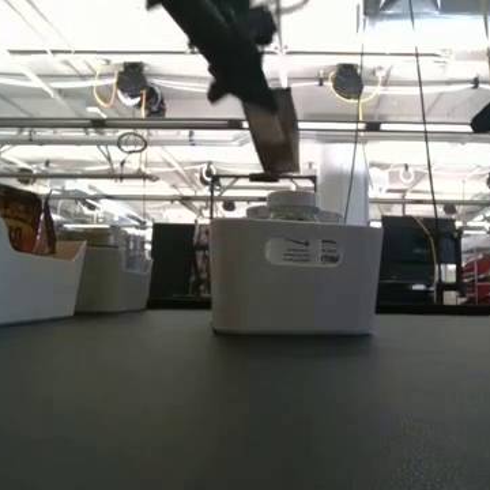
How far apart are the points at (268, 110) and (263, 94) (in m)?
0.02
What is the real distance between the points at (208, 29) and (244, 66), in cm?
6.6
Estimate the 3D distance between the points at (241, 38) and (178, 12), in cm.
12.4
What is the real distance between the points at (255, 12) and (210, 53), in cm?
9.1
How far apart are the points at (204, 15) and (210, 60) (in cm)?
5.3
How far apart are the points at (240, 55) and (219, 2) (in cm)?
11.3
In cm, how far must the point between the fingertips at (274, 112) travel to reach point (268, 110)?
1.0
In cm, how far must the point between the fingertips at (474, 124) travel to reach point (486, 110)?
1.5
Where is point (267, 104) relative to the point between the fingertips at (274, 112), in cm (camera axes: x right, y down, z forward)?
-0.9, -0.8, -1.0
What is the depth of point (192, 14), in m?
0.57
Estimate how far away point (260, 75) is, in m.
0.59
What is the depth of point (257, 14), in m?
0.52
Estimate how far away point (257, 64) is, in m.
0.59
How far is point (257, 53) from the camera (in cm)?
57.6
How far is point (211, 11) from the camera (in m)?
0.57
